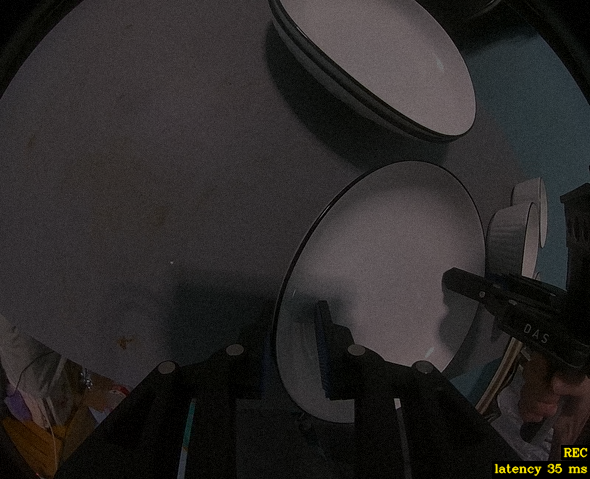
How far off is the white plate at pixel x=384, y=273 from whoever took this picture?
Looks like 12.5 centimetres.
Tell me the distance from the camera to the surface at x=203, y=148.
9.4 centimetres, roughly.
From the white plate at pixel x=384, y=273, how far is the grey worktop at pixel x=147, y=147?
Around 14.4 centimetres, point to point.
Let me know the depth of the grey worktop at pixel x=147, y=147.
It's about 8.4 centimetres away.
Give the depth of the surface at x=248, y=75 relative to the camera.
9.4 centimetres or so.
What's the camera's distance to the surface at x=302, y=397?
Looks like 9.9 centimetres.
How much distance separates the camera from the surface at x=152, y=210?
Around 9.0 centimetres.
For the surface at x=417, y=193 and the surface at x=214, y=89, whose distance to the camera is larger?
I think the surface at x=417, y=193.
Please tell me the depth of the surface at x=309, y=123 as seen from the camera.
About 10.9 centimetres from the camera.
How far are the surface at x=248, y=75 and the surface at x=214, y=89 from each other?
Around 2.0 centimetres.
